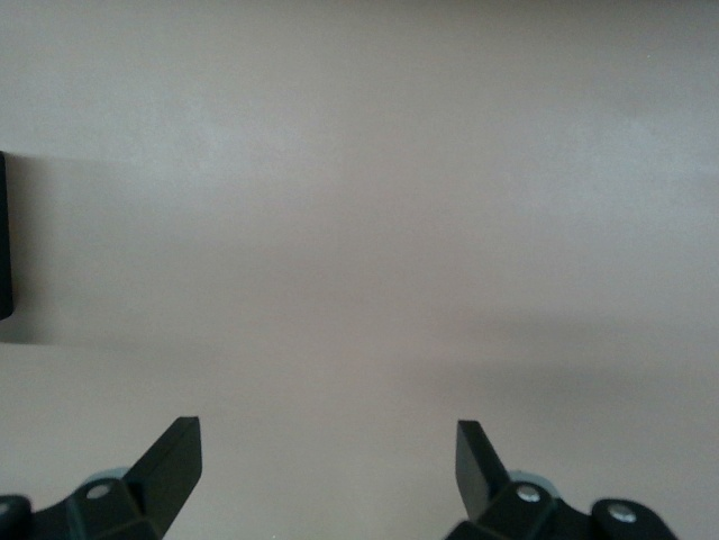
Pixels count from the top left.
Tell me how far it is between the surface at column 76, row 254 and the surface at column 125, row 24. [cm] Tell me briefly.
Best guess: 30.3 centimeters.
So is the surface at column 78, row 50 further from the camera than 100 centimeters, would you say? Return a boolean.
false
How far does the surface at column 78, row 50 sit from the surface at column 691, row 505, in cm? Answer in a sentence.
My estimate is 102.5 centimeters.
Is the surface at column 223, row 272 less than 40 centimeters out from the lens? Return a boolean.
false
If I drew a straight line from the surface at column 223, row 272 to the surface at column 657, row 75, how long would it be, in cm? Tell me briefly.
Approximately 60.4 centimeters.
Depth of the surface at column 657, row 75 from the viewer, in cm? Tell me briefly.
Looks like 53.2 centimeters.
